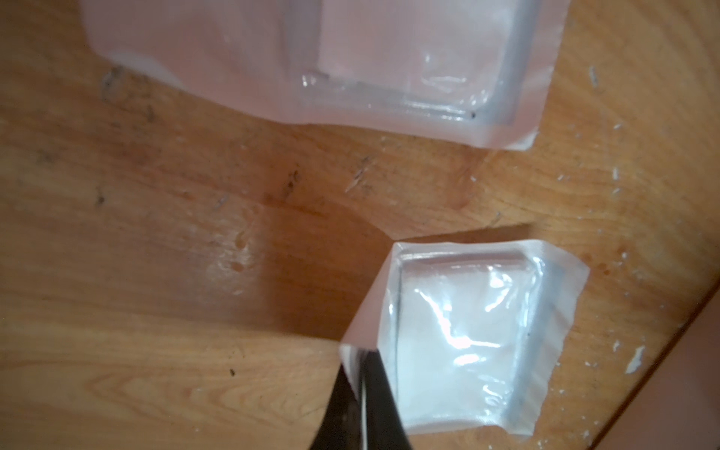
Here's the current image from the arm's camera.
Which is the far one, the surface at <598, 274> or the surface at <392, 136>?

the surface at <598, 274>

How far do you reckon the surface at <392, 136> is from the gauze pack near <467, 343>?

8.8 centimetres

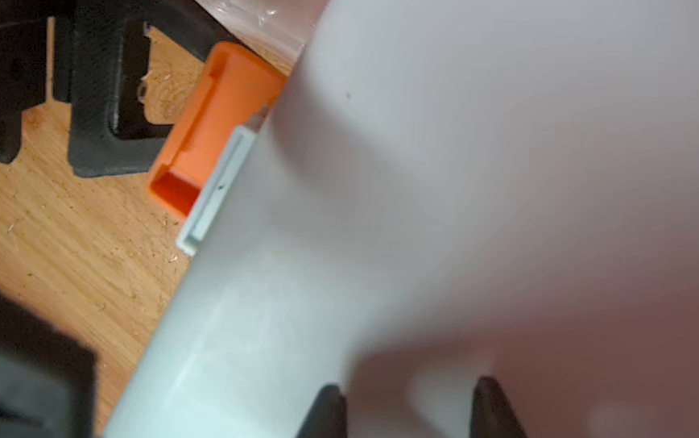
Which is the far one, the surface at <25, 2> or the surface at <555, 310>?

the surface at <25, 2>

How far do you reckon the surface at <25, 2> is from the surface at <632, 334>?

15.6 centimetres

